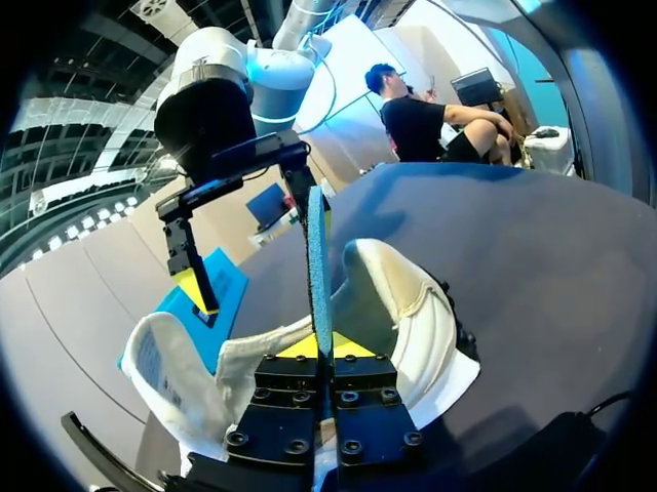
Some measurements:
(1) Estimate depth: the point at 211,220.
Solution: 2.305 m
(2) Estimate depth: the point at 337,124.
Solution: 1.734 m
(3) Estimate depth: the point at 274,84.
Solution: 0.222 m
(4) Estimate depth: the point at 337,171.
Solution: 2.038 m
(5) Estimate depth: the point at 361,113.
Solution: 1.664 m
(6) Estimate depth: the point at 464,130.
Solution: 0.768 m
